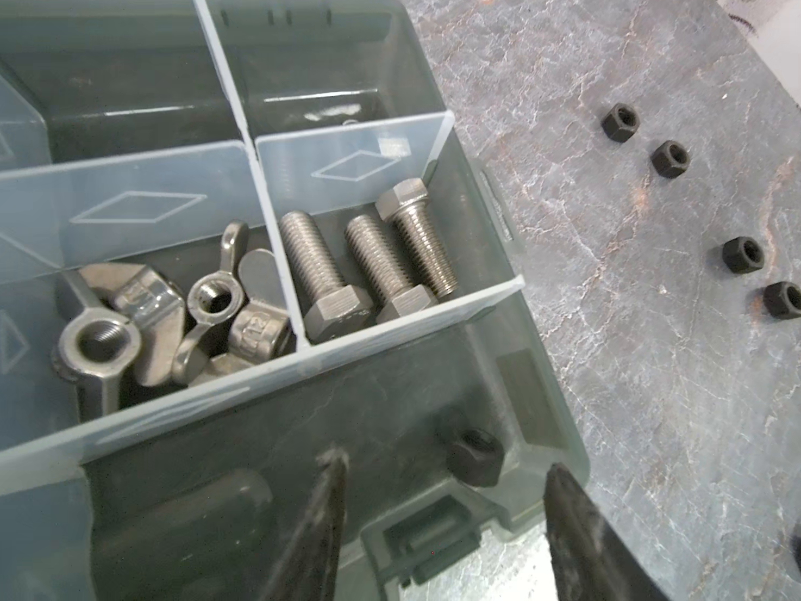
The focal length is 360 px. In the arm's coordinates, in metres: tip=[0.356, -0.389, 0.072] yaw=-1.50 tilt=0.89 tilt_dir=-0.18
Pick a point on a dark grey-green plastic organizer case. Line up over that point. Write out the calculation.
Dark grey-green plastic organizer case: at (152, 502)
Spot straight below the gripper: (399, 463)
Offset right in the picture: about -0.082 m
Offset up in the picture: about -0.008 m
Picture right, in the arm's axes = (cos(yaw), sin(yaw)) = (cos(-1.50), sin(-1.50)) = (0.071, -0.997)
Picture up, in the arm's axes = (-sin(yaw), cos(yaw)) = (0.997, 0.071)
Move = offset right * picture right + offset up * picture up = -0.082 * (0.071, -0.997) + (-0.008) * (0.997, 0.071) = (-0.014, 0.081) m
Target = tip + move = (0.356, -0.389) + (-0.014, 0.081) = (0.342, -0.308) m
Distance to move = sqrt((-0.014)^2 + 0.081^2) = 0.082 m
Lined up to begin with (within 0.02 m)? 0.082 >= 0.02, so no
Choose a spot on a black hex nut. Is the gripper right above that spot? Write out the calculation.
Black hex nut: at (743, 253)
Spot straight below the gripper: (399, 463)
Offset right in the picture: about 0.214 m
Offset up in the picture: about 0.107 m
Picture right, in the arm's axes = (cos(yaw), sin(yaw)) = (cos(-1.50), sin(-1.50)) = (0.071, -0.997)
Picture up, in the arm's axes = (-sin(yaw), cos(yaw)) = (0.997, 0.071)
Move = offset right * picture right + offset up * picture up = 0.214 * (0.071, -0.997) + 0.107 * (0.997, 0.071) = (0.122, -0.206) m
Target = tip + move = (0.356, -0.389) + (0.122, -0.206) = (0.478, -0.595) m
Distance to move = sqrt(0.122^2 + (-0.206)^2) = 0.239 m
Lined up (within 0.02 m)? 0.239 >= 0.02, so no
